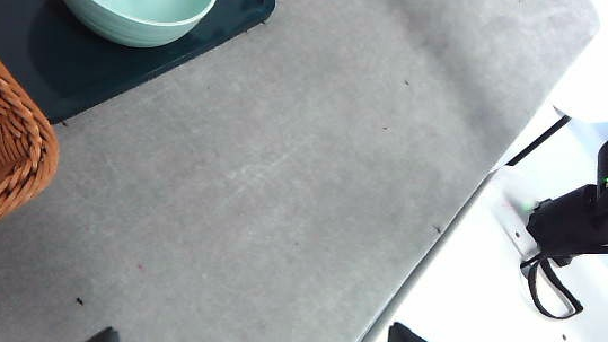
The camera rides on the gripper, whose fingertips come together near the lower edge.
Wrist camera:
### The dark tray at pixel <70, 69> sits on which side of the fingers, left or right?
left

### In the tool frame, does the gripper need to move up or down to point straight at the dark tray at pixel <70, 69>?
up

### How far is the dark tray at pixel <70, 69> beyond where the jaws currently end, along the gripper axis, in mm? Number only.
272

